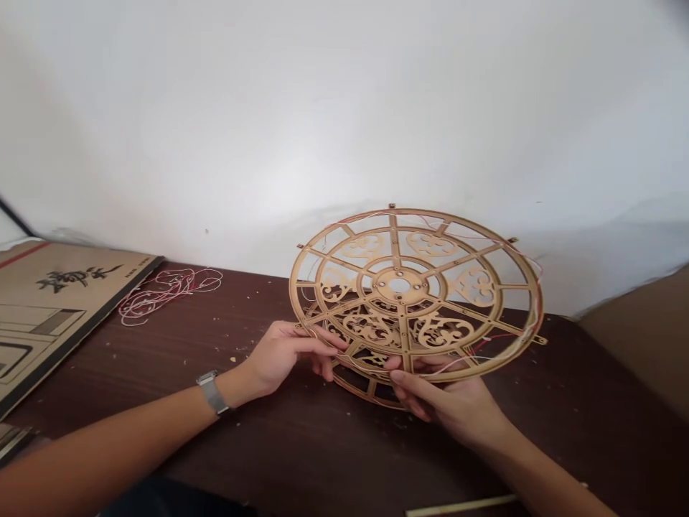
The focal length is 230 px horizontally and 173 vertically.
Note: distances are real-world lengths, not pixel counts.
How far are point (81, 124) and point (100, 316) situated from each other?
17.65 inches

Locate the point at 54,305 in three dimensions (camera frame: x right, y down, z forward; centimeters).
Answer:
(-50.4, 11.1, 28.0)

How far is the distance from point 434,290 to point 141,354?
42.2 centimetres

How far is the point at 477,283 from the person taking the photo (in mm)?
309

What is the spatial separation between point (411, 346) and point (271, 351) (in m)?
0.153

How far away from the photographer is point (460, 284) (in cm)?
30.8

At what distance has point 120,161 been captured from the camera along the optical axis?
1.080 ft

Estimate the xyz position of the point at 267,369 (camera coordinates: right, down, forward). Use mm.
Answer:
(-82, 160, 234)

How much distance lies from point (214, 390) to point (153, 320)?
0.224 meters

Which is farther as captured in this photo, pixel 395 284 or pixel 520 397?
pixel 520 397

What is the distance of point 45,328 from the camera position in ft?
0.821

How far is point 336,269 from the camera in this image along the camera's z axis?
0.998 feet

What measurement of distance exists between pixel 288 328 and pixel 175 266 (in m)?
0.376

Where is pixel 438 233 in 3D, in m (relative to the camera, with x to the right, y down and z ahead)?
(0.105, -0.039, 0.326)

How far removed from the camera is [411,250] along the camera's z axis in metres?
0.317

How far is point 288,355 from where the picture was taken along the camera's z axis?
0.242m

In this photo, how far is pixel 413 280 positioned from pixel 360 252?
0.073 metres

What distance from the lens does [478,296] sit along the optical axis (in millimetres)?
305

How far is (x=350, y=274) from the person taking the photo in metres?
0.305
